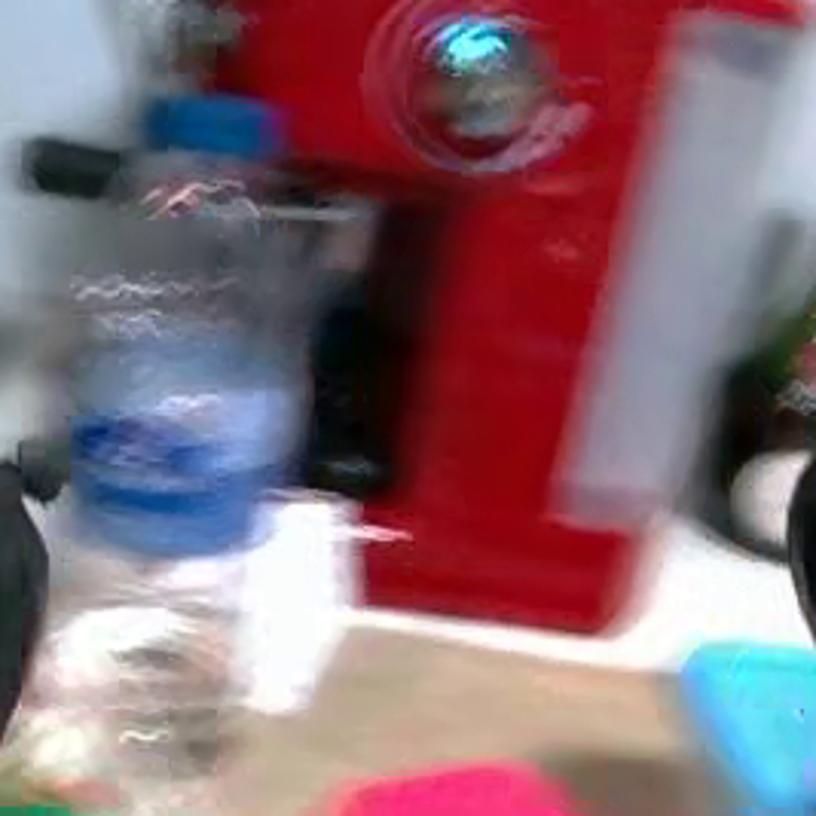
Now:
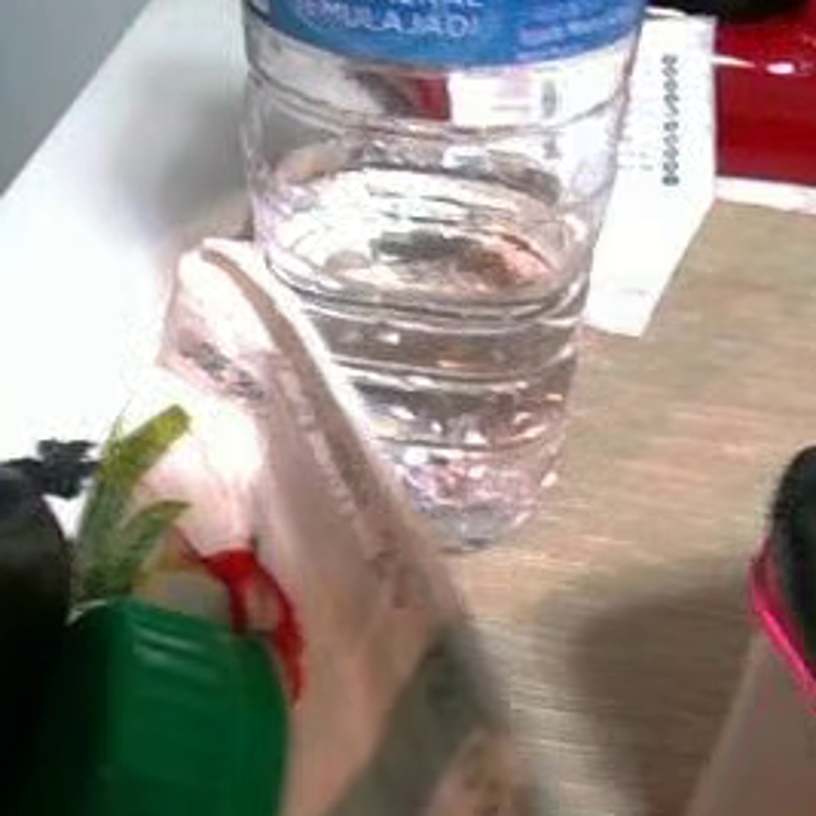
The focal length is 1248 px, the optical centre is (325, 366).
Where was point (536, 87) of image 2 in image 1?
[220, 569]
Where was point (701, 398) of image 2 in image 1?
[329, 753]
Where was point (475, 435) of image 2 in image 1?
[184, 761]
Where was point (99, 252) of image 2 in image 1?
out of view
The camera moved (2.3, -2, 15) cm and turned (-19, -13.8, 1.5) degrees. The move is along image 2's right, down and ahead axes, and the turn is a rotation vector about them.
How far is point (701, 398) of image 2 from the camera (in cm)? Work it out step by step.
Match in image 1: (329, 753)
Lens distortion: small
Corrected for the turn = (329, 753) rotated by (19, 13.8, -1.5) degrees = (636, 326)
Disparity in y = 326 - 398 = -72 px
Pixels from centre = 326 - 366 = -40 px
Depth = (focal length × move down - pixels from centre × move ahead) / disparity = (1248 × (-2) - (-40) × 15) / (-72) = (-2496 - (-600)) / (-72) = -1896 / (-72) = 26.3 cm
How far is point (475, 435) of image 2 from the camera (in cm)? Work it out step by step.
Match in image 1: (184, 761)
Lens distortion: small
Corrected for the turn = (184, 761) rotated by (19, 13.8, -1.5) degrees = (493, 333)
Disparity in y = 333 - 435 = -102 px
Pixels from centre = 333 - 366 = -33 px
Depth = (focal length × move down - pixels from centre × move ahead) / disparity = (1248 × (-2) - (-33) × 15) / (-102) = (-2496 - (-495)) / (-102) = -2001 / (-102) = 19.6 cm
